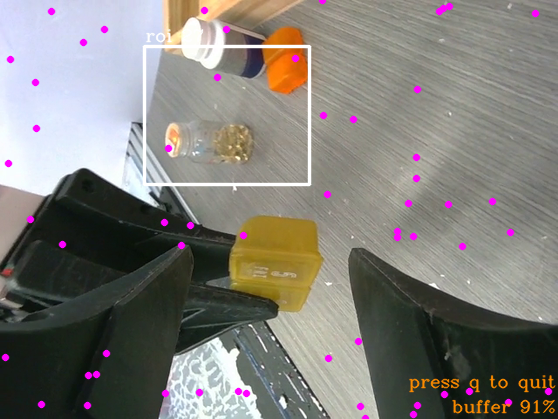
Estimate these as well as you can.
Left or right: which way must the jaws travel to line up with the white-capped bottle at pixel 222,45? Left.
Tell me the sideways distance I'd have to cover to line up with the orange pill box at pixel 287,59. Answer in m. Right 0.015 m.
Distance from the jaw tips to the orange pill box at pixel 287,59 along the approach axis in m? 0.255 m.
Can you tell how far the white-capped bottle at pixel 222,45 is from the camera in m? 0.350 m.
